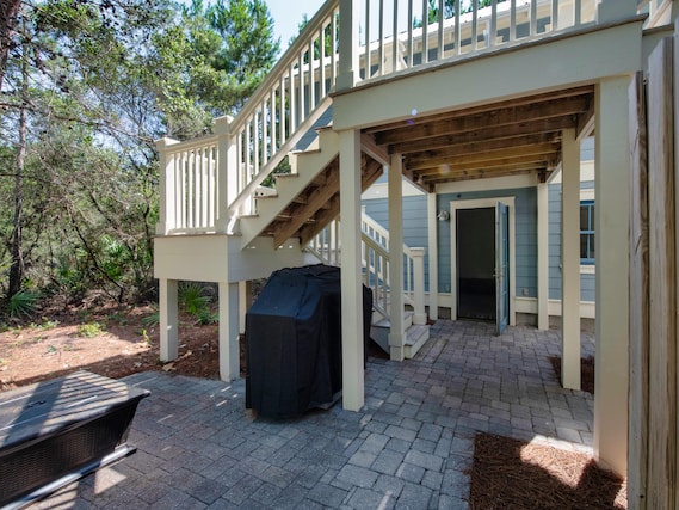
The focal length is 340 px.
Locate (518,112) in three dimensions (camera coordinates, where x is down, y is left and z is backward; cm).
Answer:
(-129, -162, -305)

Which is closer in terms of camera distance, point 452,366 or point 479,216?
point 452,366

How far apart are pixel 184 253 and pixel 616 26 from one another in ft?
14.3

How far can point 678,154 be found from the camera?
104 cm

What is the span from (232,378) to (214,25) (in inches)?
395

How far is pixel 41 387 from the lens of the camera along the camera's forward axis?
8.50 feet

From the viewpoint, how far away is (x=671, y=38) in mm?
1084

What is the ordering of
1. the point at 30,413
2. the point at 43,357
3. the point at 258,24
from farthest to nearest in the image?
the point at 258,24 > the point at 43,357 > the point at 30,413

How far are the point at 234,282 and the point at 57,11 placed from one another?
13.1 ft

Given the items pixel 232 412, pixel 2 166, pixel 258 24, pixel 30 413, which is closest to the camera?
pixel 30 413

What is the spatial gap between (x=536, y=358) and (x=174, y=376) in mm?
4452

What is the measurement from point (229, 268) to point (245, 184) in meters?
0.95

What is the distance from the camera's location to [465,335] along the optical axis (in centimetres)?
546

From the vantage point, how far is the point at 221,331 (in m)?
3.84

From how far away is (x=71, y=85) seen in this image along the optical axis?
17.0 feet

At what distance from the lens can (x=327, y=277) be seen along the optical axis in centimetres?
352

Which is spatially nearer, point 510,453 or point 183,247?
point 510,453

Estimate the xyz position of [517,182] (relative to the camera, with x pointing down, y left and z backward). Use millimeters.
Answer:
(-1254, -3063, -5793)

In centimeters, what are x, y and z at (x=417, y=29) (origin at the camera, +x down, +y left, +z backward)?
(-540, -186, -811)

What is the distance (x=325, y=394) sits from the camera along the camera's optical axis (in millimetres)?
3026

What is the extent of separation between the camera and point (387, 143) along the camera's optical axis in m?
3.81

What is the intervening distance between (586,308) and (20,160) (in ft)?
33.1

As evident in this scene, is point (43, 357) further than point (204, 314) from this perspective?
No
